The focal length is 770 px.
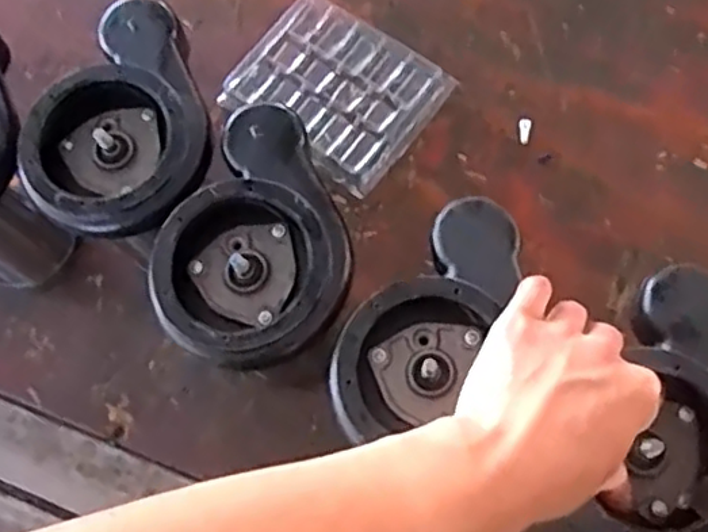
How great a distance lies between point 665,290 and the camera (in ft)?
1.477

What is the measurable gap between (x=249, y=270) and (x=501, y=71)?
0.359 meters

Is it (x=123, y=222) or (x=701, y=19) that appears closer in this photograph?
(x=123, y=222)

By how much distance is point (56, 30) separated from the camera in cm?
74.4

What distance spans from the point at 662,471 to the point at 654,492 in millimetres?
13

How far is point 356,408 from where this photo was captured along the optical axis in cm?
44.3

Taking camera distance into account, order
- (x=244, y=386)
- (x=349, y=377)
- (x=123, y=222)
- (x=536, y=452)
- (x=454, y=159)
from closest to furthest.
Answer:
(x=536, y=452) < (x=349, y=377) < (x=123, y=222) < (x=244, y=386) < (x=454, y=159)

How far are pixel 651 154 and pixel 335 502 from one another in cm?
50.9

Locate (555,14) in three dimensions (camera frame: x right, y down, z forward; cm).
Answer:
(19.7, -24.5, 74.0)

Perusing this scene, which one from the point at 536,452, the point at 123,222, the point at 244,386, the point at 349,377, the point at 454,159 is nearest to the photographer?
the point at 536,452

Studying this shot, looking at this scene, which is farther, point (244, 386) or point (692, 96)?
point (692, 96)

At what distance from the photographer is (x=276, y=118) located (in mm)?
507

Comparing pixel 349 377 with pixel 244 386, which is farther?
pixel 244 386

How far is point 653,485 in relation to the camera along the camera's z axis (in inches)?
16.90

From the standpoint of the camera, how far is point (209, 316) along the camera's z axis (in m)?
0.481

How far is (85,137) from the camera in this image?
531 millimetres

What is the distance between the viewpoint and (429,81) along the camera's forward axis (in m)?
0.701

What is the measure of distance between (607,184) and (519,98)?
0.114 meters

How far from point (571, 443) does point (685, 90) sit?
48.8cm

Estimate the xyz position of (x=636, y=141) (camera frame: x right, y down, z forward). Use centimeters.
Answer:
(25.5, -11.2, 68.4)

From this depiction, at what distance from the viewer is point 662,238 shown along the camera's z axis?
2.157 ft

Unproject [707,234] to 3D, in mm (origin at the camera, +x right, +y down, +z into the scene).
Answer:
(305, -27, 656)

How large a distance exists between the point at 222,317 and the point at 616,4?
0.516m
